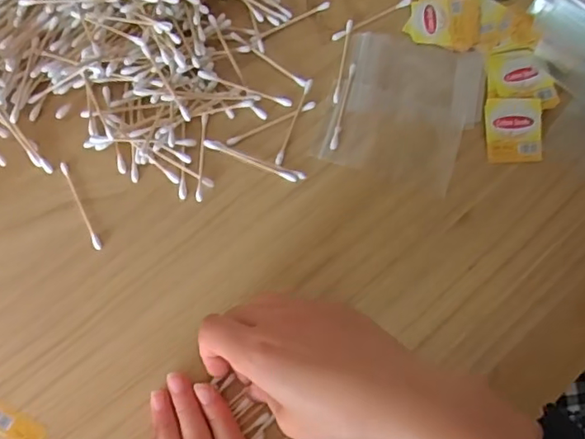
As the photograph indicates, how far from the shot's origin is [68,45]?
16.54 inches

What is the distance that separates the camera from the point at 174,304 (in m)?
0.374

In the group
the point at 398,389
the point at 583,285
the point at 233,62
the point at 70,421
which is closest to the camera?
the point at 398,389

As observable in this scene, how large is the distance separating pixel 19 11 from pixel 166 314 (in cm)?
25.1

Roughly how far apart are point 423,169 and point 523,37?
142 millimetres

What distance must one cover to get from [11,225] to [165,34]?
0.172 metres

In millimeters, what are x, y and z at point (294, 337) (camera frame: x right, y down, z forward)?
(1, 60, 285)

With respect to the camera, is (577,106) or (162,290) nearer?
(162,290)

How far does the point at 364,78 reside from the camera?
43.1cm

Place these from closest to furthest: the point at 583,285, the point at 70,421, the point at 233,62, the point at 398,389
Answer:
the point at 398,389 → the point at 70,421 → the point at 583,285 → the point at 233,62

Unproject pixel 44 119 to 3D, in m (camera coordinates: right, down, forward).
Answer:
(-0.179, -0.073, 0.411)

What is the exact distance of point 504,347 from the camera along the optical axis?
0.364 m

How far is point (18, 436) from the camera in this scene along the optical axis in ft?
1.127

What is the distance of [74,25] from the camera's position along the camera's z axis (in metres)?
0.430

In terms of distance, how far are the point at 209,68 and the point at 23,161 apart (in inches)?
5.83

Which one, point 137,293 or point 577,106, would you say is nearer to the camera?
point 137,293

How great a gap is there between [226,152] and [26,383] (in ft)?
0.659

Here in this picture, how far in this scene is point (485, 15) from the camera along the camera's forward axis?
0.449 metres

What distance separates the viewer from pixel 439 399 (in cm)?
26.0

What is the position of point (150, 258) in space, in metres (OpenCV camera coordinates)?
(-0.096, 0.027, 0.382)

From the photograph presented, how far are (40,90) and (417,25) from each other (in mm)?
292

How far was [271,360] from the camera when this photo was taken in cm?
28.0
